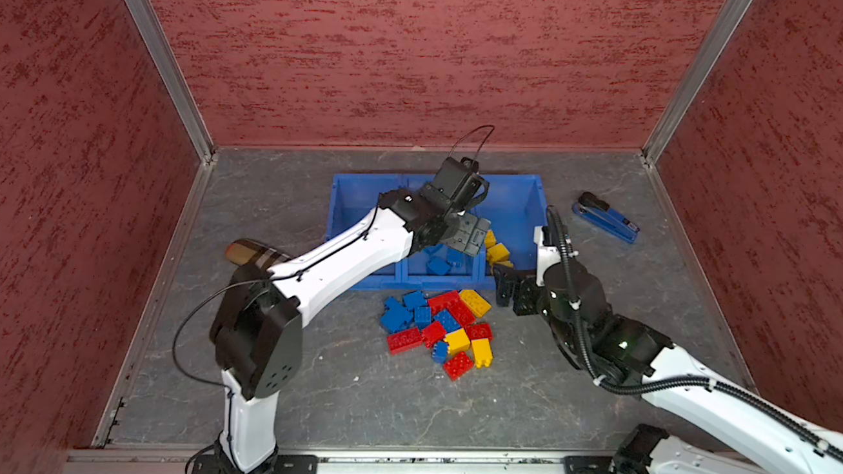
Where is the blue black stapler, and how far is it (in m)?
(595, 211), 1.072 m
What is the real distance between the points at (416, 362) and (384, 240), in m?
0.417
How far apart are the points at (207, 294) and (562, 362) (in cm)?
73.0
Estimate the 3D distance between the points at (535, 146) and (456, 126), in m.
0.231
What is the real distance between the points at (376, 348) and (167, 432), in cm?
38.8
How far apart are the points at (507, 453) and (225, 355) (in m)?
0.530
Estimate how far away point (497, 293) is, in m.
0.736
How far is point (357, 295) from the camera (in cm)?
97.8
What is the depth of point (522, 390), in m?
0.856
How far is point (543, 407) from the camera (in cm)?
83.6
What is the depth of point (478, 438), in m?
0.805
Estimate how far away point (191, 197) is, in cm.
120.7
